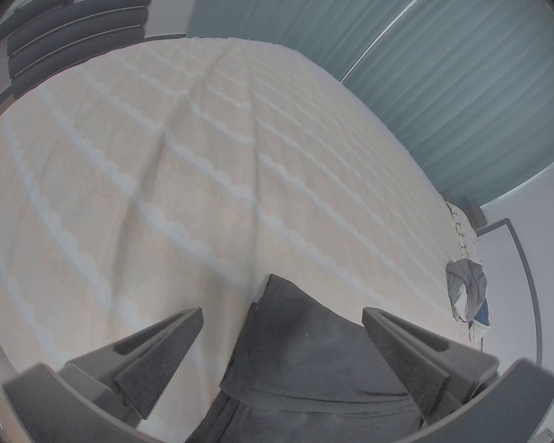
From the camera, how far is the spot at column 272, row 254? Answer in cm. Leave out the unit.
17.8

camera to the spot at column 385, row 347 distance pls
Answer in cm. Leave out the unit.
6.2

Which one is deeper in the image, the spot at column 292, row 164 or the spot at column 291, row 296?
spot at column 292, row 164

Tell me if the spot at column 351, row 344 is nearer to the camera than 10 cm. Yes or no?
No

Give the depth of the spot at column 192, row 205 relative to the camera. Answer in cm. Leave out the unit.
15.6

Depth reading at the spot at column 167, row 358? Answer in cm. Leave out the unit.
5.3

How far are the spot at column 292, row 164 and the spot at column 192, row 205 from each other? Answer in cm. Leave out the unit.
15.7

